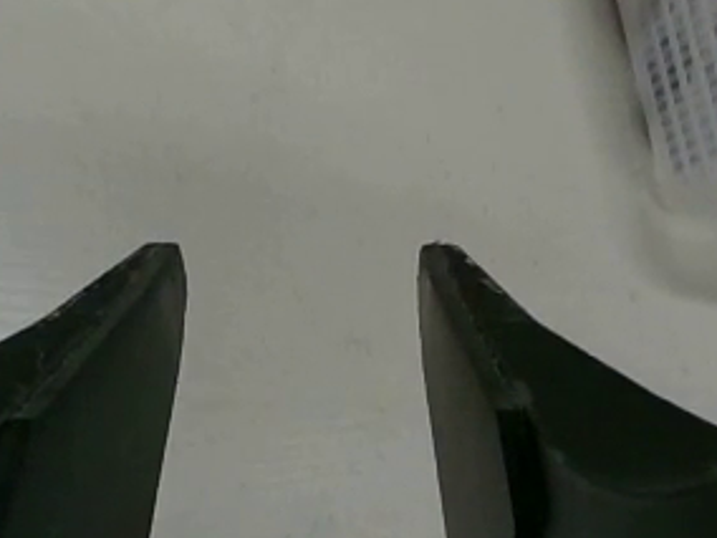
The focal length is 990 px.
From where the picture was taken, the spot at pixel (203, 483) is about 0.337 metres away.
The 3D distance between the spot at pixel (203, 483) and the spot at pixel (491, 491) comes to 0.255 metres.
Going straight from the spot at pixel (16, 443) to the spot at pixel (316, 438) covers 0.303 metres.
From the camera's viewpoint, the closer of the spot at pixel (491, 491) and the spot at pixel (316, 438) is the spot at pixel (491, 491).
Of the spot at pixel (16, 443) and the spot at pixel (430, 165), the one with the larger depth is the spot at pixel (430, 165).
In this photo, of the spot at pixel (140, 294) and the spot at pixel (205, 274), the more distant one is the spot at pixel (205, 274).
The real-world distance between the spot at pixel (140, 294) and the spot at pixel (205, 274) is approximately 0.232 metres.
